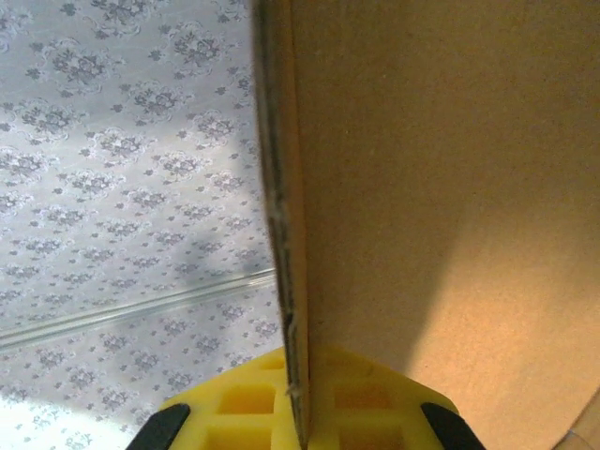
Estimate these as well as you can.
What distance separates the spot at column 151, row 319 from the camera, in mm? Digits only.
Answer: 823
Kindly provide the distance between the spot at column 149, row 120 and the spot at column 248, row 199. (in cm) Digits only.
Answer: 22.6
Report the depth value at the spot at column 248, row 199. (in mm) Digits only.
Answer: 656
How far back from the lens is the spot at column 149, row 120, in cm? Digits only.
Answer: 47.8
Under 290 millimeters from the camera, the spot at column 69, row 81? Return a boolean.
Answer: False
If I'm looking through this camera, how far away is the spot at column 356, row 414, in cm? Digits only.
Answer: 6.2
